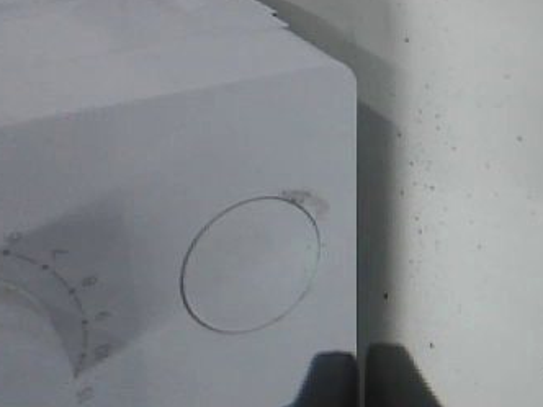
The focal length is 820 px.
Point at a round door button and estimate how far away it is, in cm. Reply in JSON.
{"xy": [249, 262], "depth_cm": 18.3}
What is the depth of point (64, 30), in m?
0.19
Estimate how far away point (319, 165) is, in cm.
18.3
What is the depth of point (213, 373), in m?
0.19
